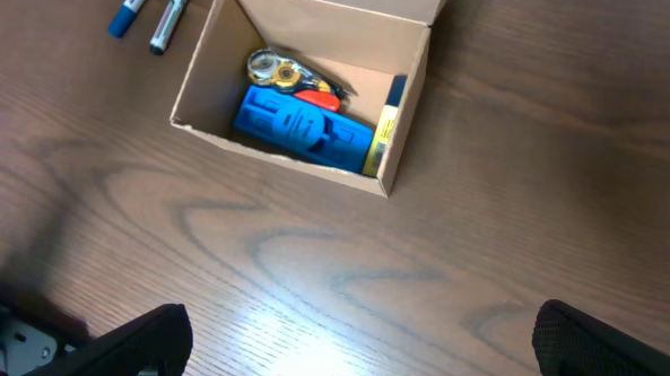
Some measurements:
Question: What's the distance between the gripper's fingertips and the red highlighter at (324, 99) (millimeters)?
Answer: 314 millimeters.

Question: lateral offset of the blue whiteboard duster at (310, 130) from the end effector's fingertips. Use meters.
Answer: 0.050 meters left.

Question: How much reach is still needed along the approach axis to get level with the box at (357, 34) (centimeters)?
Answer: 30.0 centimeters.

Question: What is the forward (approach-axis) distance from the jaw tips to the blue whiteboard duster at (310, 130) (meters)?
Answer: 0.291 meters.

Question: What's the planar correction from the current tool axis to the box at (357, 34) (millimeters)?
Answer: 3 millimeters left; 66 millimeters up.

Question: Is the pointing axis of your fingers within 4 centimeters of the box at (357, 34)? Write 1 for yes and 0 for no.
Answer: 0

